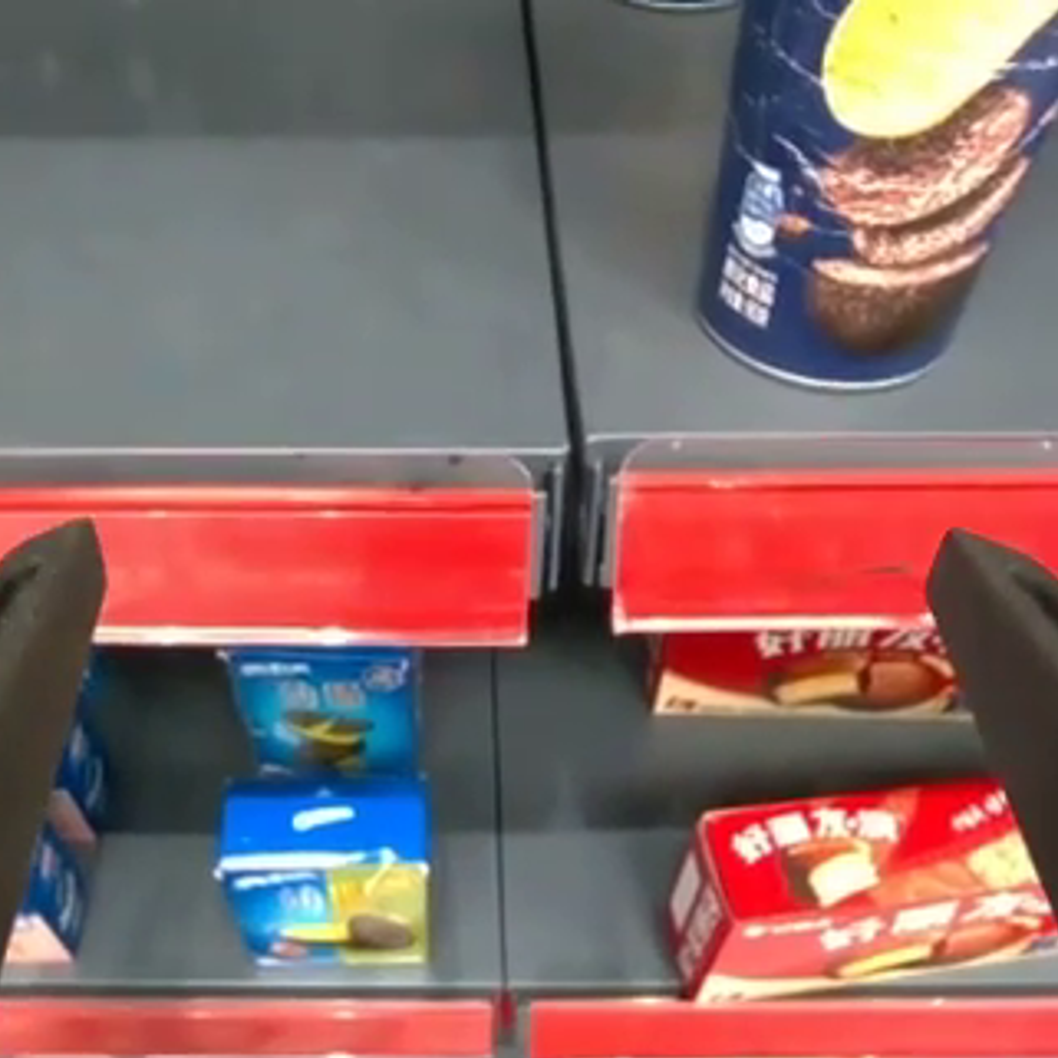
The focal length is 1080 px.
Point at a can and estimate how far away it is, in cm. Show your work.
Position in the image: (894, 93)
Opposite edges: (721, 156), (1011, 200)
Apparent span = √((1011 - 721)² + (200 - 156)²) = 293 px
Physical span ≈ 6.4 cm
Distance from the camera = focal length · physical span / apparent span = 1080 · 6.4 / 293 = 23.6 cm
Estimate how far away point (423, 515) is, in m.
0.265
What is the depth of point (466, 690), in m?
0.712
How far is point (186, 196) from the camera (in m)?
0.326
